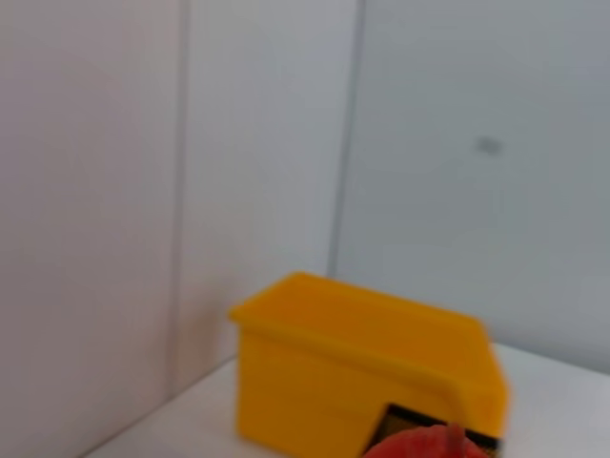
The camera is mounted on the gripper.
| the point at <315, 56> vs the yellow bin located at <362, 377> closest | The yellow bin located at <362, 377> |
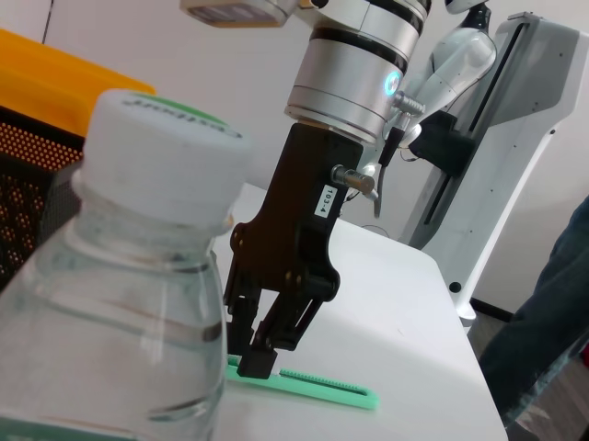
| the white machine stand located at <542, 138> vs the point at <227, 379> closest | The point at <227, 379> |
